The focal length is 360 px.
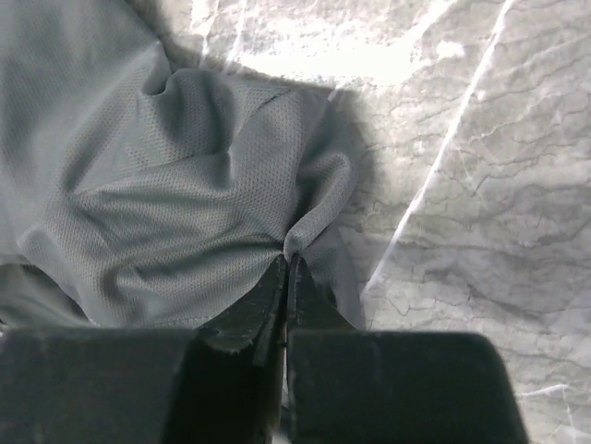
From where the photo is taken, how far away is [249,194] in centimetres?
13.7

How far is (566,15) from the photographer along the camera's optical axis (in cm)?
10.6

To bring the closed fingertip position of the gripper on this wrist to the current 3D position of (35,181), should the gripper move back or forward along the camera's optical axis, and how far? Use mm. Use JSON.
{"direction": "forward", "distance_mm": 29}

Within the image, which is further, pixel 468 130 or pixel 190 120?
pixel 190 120

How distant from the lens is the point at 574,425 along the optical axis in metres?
0.143

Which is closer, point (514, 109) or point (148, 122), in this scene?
point (514, 109)

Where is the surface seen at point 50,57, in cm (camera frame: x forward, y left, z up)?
(17.4, 12.2, 7.9)

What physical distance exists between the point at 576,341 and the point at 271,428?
0.396ft

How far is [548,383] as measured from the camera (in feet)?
0.467

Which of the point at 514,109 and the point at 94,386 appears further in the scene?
the point at 514,109

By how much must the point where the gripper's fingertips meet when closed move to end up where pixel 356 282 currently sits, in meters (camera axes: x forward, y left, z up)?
(0.017, -0.030, -0.010)

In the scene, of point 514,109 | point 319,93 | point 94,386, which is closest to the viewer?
point 94,386

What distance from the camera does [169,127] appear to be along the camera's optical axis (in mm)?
143

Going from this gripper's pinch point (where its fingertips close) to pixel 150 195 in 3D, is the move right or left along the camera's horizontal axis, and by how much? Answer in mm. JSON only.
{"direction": "left", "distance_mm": 56}

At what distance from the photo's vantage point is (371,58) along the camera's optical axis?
0.134 meters

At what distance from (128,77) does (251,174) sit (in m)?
0.075

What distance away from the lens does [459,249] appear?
141mm

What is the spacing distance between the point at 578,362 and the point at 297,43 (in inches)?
6.40

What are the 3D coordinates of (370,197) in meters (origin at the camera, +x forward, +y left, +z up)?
(0.151, -0.028, 0.009)

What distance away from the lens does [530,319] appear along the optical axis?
0.137 m

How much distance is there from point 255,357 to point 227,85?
12.9 cm

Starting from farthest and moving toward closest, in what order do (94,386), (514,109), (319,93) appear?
1. (319,93)
2. (514,109)
3. (94,386)

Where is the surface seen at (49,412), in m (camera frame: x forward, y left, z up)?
(0.030, 0.021, -0.016)

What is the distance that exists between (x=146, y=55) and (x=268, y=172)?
0.279ft

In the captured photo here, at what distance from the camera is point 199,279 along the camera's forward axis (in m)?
0.152

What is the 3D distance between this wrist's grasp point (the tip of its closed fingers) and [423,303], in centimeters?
6.0

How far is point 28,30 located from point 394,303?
216 mm
